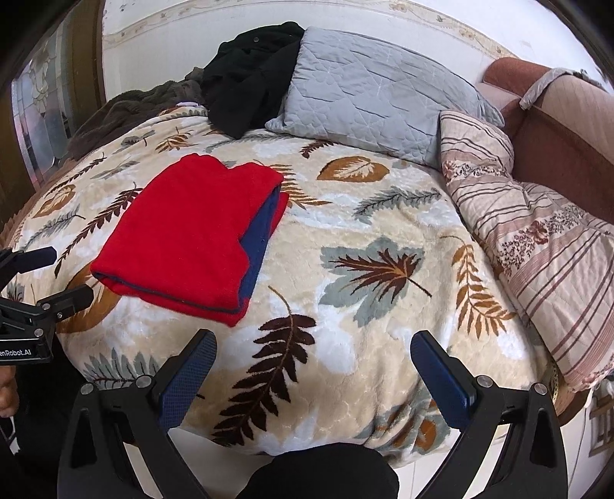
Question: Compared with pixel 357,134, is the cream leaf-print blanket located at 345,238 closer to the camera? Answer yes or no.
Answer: Yes.

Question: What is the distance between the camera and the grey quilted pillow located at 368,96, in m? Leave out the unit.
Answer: 0.461

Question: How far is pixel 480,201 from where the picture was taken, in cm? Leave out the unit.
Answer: 35.8

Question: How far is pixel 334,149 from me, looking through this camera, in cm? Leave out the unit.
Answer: 50.3

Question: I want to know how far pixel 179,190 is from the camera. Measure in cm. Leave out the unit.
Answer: 24.8

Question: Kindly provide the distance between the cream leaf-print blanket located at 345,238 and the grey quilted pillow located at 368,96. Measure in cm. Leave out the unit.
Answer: 41.3

